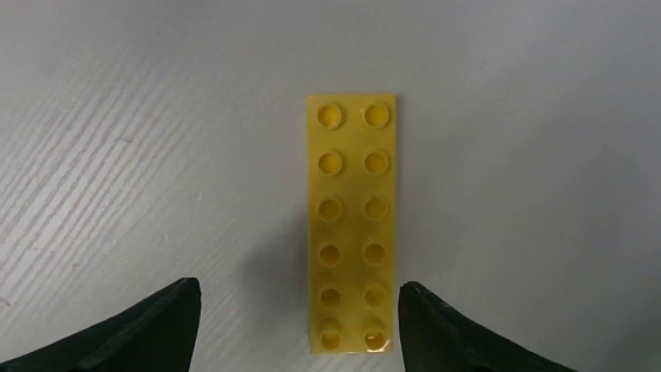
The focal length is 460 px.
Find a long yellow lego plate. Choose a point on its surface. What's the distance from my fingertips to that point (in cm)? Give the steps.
Where the fingertips would meet: at (295, 290), depth: about 14.9 cm
Long yellow lego plate: at (352, 222), depth: about 16.7 cm
Ahead = object depth - fingertip depth = 16.7 - 14.9 = 1.8 cm
Right of the fingertips: about 2.0 cm
Down from the fingertips: about -2.2 cm
Distance = sqrt(ahead^2 + right^2 + down^2) = sqrt(1.8^2 + 2.0^2 + (-2.2)^2) = 3.5 cm
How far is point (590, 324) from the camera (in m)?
0.186
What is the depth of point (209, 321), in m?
0.181
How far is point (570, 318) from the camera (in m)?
0.185
